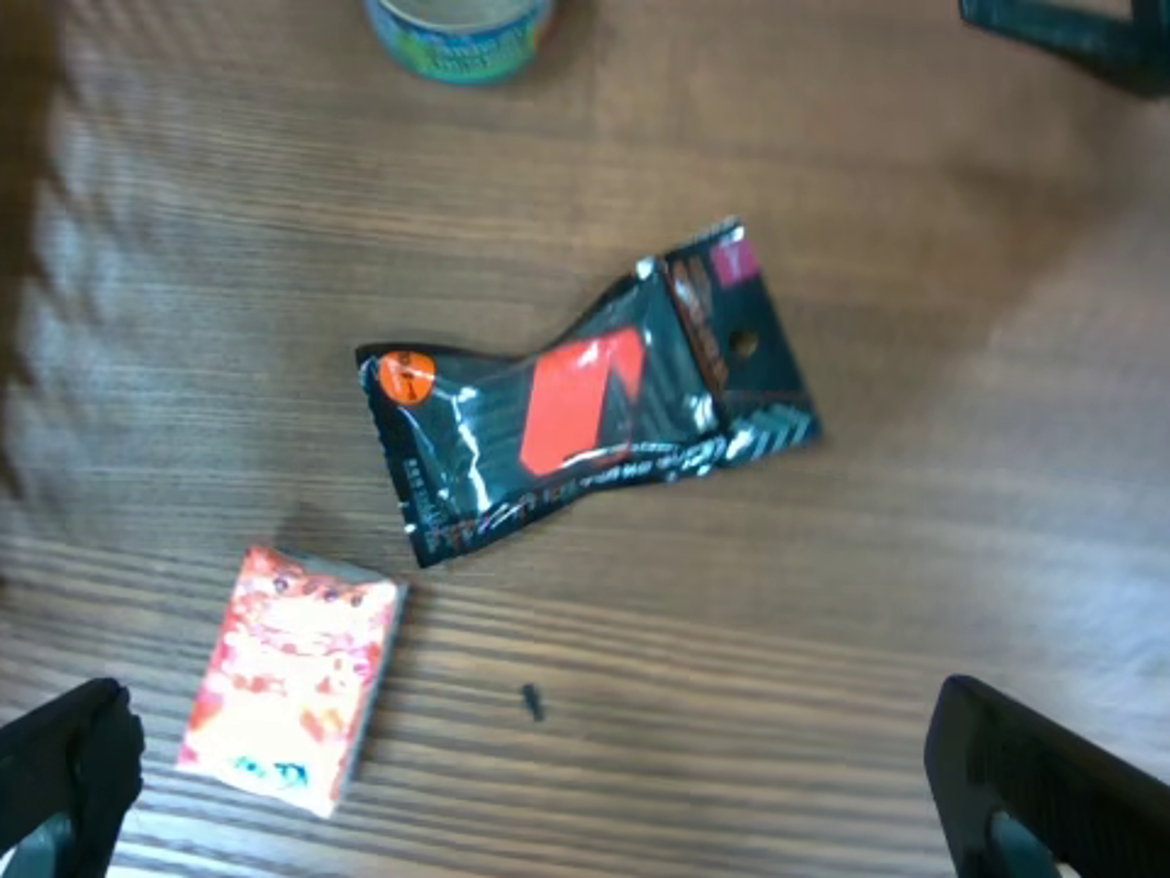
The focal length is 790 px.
If this photo were flipped upside down, would the small red packet at (286, 693) appear below the tin can at (466, 40)? no
A vertical partition drawn in the image halfway between the tin can at (466, 40) and the small red packet at (286, 693) splits the picture in two. Which part holds the tin can at (466, 40): right or left? right
Cutting the photo along a vertical line between the small red packet at (286, 693) and the tin can at (466, 40), which half, right or left, would the tin can at (466, 40) end up in? right
